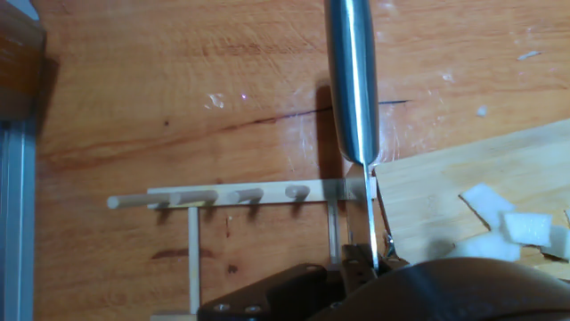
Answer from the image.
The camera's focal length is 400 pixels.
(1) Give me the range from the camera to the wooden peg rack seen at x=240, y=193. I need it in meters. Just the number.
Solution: 0.367
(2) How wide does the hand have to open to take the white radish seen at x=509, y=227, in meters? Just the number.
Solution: 0.025
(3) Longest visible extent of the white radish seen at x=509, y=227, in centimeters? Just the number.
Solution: 3.6
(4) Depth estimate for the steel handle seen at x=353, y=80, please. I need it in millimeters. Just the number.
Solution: 178
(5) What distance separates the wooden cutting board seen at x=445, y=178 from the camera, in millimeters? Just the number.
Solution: 349
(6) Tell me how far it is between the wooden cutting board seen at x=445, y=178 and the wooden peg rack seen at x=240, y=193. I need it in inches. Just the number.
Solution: 7.2
